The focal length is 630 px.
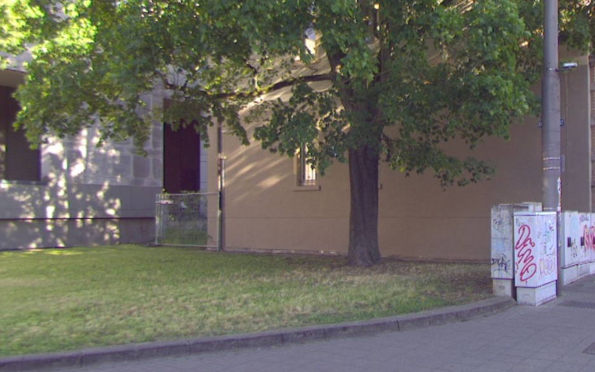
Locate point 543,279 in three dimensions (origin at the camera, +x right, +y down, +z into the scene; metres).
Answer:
(3.81, 1.39, 9.24)

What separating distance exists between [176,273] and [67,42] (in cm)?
462

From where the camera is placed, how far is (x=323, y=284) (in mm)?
10737

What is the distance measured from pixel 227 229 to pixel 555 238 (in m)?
14.2

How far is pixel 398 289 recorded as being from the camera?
9824mm

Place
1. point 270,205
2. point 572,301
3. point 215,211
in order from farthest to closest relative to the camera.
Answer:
point 215,211 → point 270,205 → point 572,301

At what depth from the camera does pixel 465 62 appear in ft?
30.7

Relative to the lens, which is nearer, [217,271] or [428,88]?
[428,88]

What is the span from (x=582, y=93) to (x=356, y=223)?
254 inches

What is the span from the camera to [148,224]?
95.2ft

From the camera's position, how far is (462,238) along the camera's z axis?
16.7m

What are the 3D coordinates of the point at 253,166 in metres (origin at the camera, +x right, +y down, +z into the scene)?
(-1.39, -0.61, 21.67)

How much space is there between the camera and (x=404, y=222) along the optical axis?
58.6ft

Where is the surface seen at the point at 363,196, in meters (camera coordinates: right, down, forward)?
(1.55, 0.23, 14.29)

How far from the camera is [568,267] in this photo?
38.1 feet

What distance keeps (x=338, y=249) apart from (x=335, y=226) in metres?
0.72

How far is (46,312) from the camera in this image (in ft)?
29.2

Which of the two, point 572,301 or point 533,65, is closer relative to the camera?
point 572,301

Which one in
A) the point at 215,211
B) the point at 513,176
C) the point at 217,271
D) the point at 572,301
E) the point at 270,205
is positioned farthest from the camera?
the point at 215,211

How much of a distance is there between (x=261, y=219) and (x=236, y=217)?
121 centimetres

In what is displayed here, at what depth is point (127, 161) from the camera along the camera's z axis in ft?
92.2

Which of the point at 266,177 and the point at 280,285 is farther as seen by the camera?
the point at 266,177

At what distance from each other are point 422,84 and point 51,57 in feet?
23.7
